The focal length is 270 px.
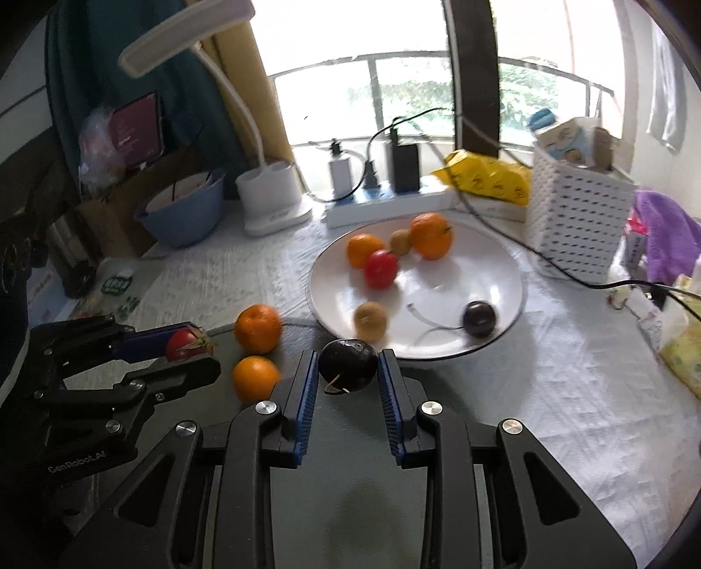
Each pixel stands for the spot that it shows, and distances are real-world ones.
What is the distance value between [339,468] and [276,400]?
8.1cm

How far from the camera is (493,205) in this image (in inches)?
11.44

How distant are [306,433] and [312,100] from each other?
1886 mm

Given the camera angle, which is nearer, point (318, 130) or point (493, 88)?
point (493, 88)

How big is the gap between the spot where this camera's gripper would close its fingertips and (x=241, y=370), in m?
0.08

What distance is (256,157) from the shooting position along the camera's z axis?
377mm

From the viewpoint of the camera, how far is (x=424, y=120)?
1.28 metres

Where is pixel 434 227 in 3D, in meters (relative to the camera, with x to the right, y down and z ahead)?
(0.079, -0.053, 0.229)

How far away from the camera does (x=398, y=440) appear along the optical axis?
2.75 inches

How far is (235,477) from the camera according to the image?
0.05m

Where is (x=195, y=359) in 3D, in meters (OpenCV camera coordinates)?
(-0.076, 0.037, 0.117)

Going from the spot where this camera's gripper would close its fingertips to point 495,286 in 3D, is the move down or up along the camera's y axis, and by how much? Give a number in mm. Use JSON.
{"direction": "up", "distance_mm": 36}

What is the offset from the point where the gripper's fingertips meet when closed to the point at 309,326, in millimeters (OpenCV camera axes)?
(-31, -4, 87)

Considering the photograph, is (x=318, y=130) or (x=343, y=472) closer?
(x=343, y=472)

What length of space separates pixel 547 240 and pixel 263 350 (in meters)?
0.26

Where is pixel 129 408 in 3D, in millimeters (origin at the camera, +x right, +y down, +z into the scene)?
(-92, 52, 78)

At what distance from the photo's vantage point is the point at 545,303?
188 mm

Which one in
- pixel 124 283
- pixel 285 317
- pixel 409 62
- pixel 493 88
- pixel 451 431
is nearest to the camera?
pixel 451 431

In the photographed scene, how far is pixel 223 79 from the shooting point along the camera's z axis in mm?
219

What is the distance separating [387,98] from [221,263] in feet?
5.42

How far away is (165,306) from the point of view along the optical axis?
0.27m

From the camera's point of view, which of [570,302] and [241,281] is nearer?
[570,302]

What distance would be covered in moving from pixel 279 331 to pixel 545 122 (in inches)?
11.89

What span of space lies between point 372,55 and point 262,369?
5.987ft

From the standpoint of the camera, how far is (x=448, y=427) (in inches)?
2.66

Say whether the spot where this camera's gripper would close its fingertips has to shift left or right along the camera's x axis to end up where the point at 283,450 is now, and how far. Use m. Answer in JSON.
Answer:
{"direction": "left", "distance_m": 0.019}

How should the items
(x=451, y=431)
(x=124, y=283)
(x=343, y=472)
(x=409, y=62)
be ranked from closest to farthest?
(x=451, y=431)
(x=343, y=472)
(x=124, y=283)
(x=409, y=62)
